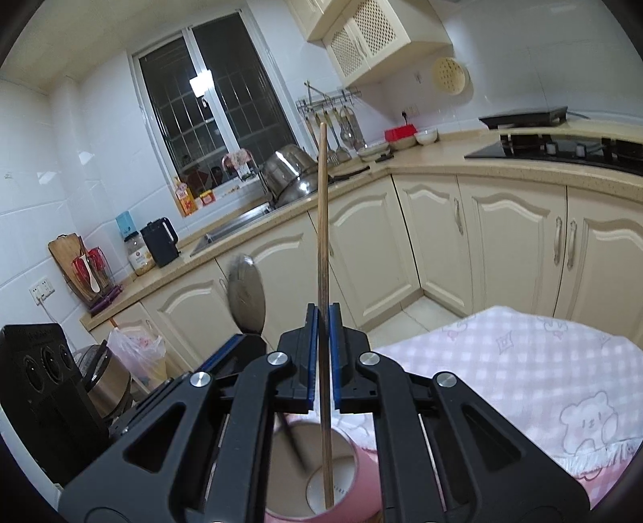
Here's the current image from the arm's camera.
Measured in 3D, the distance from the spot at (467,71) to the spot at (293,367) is 143 cm.
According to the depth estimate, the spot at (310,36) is 121 cm from the camera.
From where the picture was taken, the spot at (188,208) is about 137 cm away.
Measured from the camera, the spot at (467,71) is 86 cm away.
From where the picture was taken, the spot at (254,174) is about 135 cm away.
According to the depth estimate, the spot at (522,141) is 56 cm from the camera.
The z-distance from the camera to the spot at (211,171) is 143 cm.
